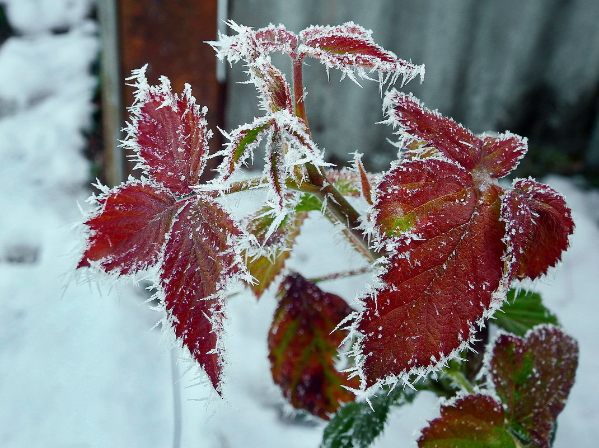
For my lab report, what is the width of the small green leaflet at column 523, row 312, in millimetres? Just the number.
21

What's the camera's distance to the plant branch at column 341, row 274, in millimetres? Just the number.
254

If I'm looking through this camera, how far away is the red and green leaf at column 448, row 241, in millimetres? Just the number.
166

Can I get the width of the plant branch at column 341, row 274, in millimetres? Just the number.
2

The red and green leaf at column 448, row 241 and the small green leaflet at column 523, row 312: distance, in millimetres? Just the number.
110

